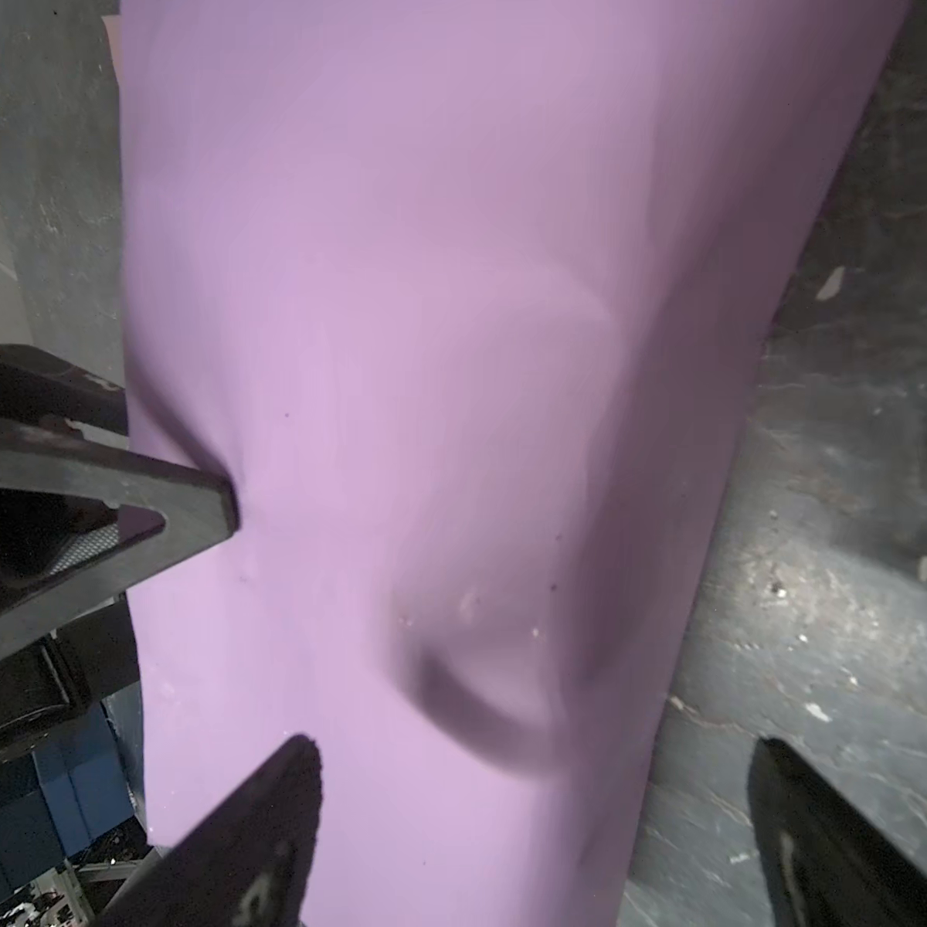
[INFO] alignment offset from the gripper axis to the dented lilac paper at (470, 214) (centimeters; positive means right and up): [-0.8, 8.4]
[INFO] depth reading for the dented lilac paper (centimeters): 6.4
